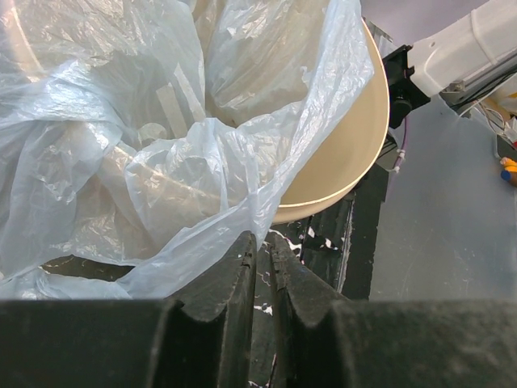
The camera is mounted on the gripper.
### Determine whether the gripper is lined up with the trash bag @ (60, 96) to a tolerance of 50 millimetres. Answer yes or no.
No.

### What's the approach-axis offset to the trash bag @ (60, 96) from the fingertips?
4.1 centimetres from the fingertips.

